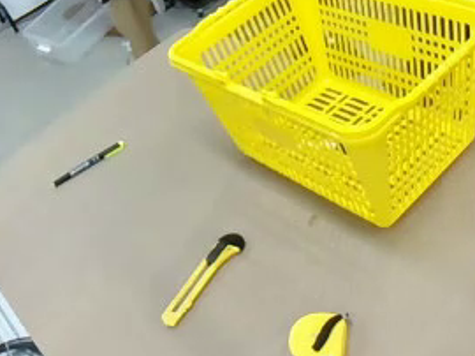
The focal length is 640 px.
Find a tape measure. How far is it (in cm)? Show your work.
Position in the image: (319, 337)
Opposite edges: (289, 341), (347, 341)
Span in the image = 347 − 289 = 58 px
Real span ≈ 6.1 cm
Distance from the camera = focal length × real span / span in the image = 640 × 6.1 / 58 = 67.3 cm
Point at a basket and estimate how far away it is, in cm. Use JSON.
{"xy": [342, 78], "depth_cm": 95.5}
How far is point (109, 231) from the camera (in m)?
0.874
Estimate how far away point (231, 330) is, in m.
0.706
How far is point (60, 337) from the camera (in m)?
0.759
